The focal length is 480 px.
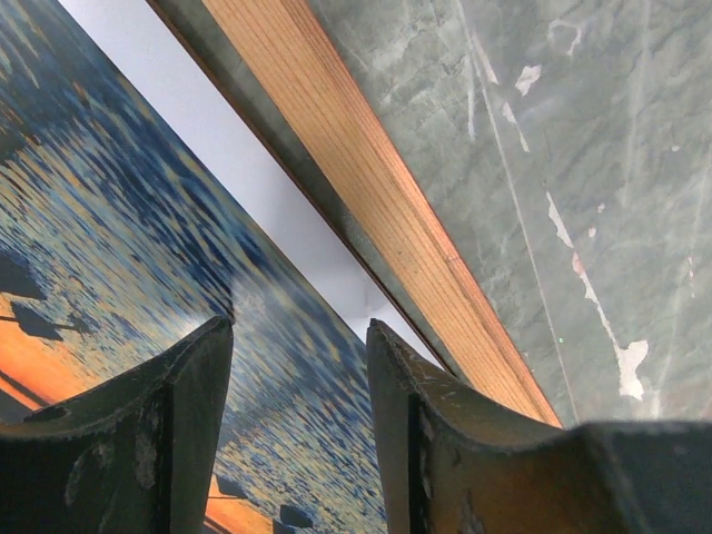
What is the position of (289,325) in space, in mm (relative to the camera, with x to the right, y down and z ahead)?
(-22, 19, 158)

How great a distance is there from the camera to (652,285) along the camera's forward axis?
0.19m

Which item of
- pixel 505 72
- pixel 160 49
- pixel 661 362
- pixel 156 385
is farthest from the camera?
pixel 661 362

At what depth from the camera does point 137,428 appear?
0.07 metres

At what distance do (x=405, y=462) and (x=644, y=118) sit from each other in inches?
5.42

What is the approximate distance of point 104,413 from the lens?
72mm

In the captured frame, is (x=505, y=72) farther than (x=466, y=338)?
No

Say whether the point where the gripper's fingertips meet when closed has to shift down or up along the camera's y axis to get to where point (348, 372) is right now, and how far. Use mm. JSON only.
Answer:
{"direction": "down", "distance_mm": 19}

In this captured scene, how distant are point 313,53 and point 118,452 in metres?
0.10

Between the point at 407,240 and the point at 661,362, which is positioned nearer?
the point at 407,240

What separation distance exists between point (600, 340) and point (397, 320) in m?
0.09

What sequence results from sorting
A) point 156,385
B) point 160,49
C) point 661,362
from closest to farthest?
point 156,385, point 160,49, point 661,362

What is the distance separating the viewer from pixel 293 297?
154 mm

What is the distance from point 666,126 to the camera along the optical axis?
161 mm

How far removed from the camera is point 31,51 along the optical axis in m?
0.11

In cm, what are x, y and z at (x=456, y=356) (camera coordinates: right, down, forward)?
(3.7, 3.3, 18.0)

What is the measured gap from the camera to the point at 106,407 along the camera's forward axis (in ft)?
0.24

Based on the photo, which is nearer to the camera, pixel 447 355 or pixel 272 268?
pixel 272 268

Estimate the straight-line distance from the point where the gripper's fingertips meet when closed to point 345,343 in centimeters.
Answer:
2.4

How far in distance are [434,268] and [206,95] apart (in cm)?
8.8

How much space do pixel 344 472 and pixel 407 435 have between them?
0.12 metres

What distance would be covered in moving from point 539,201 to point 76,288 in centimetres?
14.9

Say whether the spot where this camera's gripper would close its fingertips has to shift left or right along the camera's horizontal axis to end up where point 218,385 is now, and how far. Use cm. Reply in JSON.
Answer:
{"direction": "left", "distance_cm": 1.8}

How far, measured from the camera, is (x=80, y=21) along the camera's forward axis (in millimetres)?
109

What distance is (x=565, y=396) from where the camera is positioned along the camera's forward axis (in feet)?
0.68

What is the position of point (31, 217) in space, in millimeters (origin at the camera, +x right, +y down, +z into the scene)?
(-90, -14, 126)

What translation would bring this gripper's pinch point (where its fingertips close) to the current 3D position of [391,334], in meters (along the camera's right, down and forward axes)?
(0.027, -0.001, -0.021)
